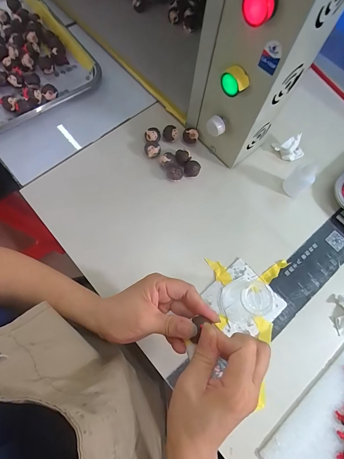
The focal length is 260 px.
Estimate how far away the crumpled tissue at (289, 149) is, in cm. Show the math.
Endpoints: (271, 146), (301, 134)
Real span ≈ 5.4 cm
Apparent span = √((301 - 271)² + (146 - 134)²) = 32 px
Depth = focal length · real span / apparent span = 260 · 5.4 / 32 = 43.9 cm
